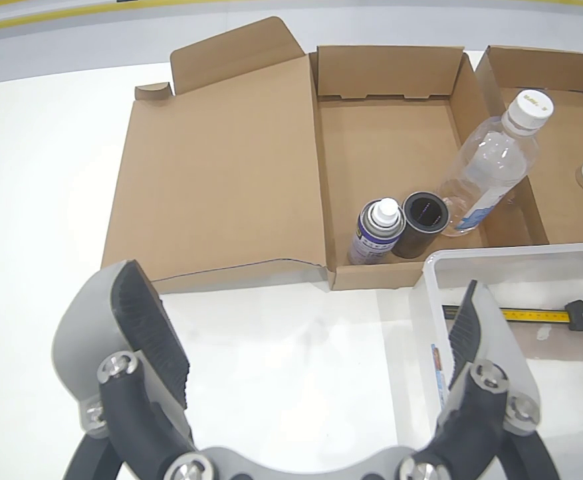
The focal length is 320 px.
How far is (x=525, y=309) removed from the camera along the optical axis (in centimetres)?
33.8

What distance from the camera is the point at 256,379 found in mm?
330

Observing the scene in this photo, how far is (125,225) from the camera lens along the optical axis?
40.4cm

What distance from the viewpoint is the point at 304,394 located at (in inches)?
12.69

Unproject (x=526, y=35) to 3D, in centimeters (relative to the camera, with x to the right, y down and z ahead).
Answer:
(139.6, -122.8, 182.3)

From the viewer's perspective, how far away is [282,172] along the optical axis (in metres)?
0.372

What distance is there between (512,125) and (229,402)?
36.8cm

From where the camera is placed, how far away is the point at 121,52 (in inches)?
73.21

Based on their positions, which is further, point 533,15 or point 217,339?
point 533,15

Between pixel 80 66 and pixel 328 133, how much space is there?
6.558 ft

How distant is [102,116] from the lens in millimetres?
494

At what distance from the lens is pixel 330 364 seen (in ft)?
1.095

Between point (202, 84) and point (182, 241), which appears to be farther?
point (202, 84)

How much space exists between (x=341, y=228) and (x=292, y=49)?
0.250 metres

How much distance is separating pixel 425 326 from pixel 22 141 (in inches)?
24.16

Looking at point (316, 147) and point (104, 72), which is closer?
point (316, 147)

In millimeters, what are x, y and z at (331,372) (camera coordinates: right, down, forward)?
(43, 143, 330)

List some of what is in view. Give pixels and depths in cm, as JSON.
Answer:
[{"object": "caliper", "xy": [554, 315], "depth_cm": 33.3}]
